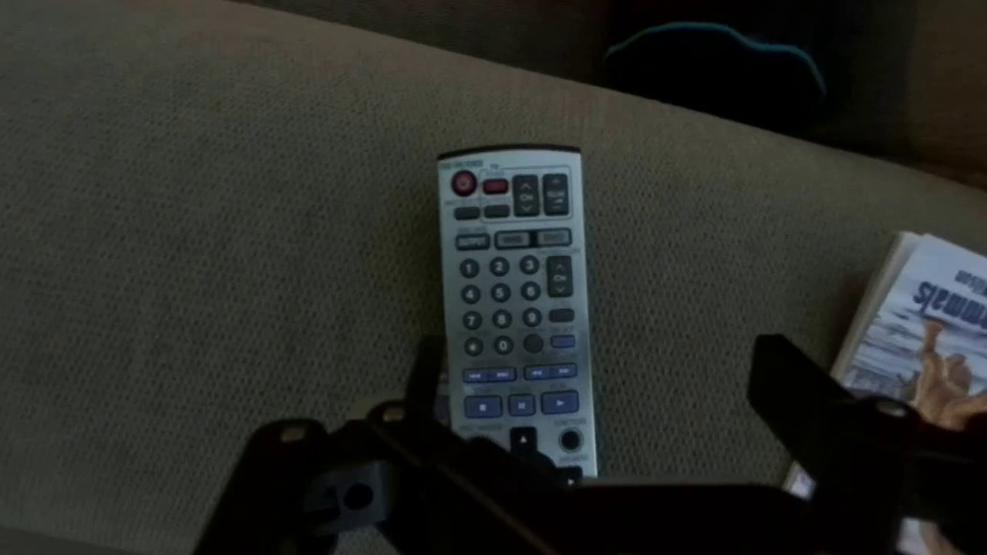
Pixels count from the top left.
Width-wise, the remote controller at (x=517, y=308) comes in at 5 centimetres.
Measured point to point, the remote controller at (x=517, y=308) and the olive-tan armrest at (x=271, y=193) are 11 centimetres apart.
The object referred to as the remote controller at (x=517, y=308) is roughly 11 centimetres long.
